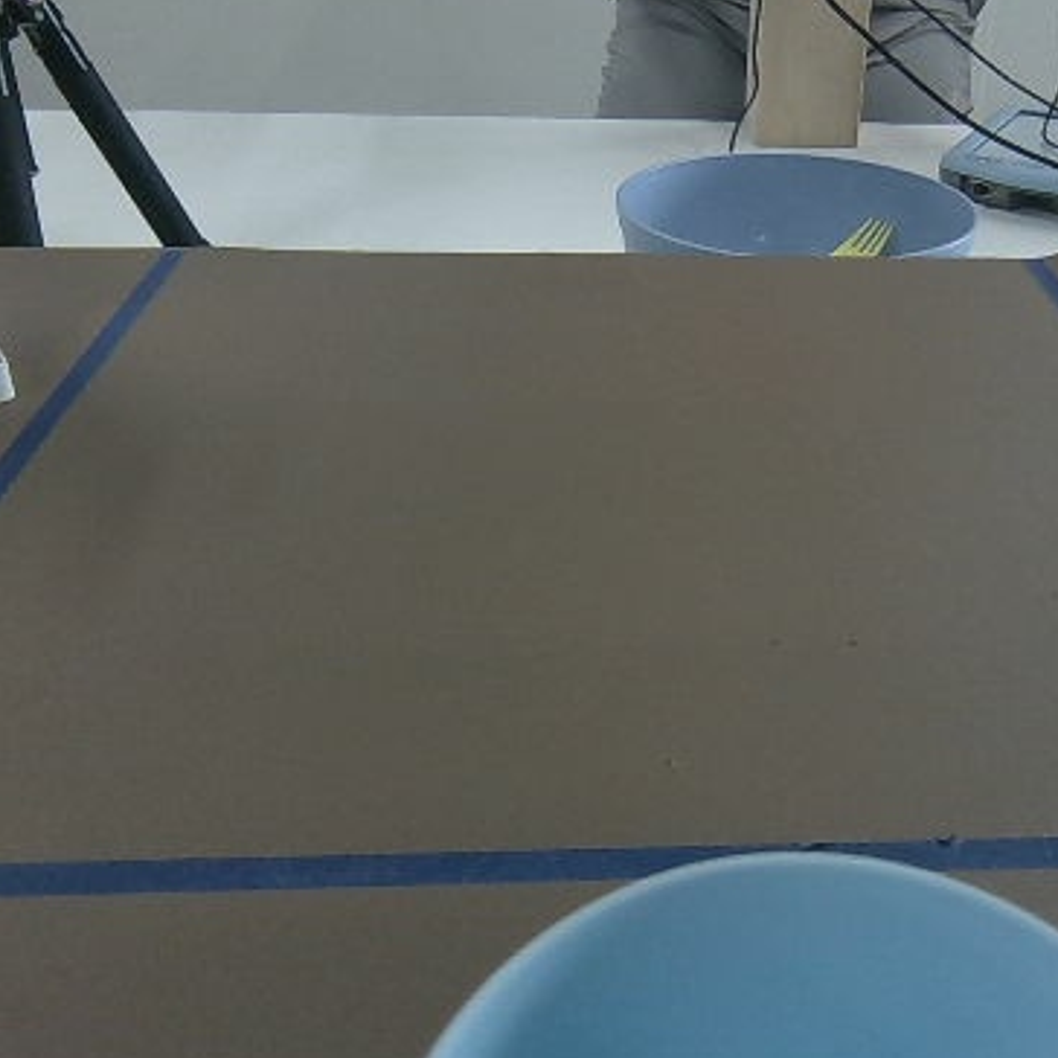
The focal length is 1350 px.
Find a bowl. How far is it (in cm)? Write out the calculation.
Location: (736, 202)
Endpoints: (617, 203), (975, 207)
Size in the image = sqrt((975 - 617)**2 + (207 - 203)**2) = 358 px
Actual size ~ 19.6 cm
Distance from the camera = focal length * actual size / size in the image = 1350 * 19.6 / 358 = 73.9 cm
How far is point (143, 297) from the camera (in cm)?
56.5
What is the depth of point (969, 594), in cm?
39.4
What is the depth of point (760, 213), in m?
0.805
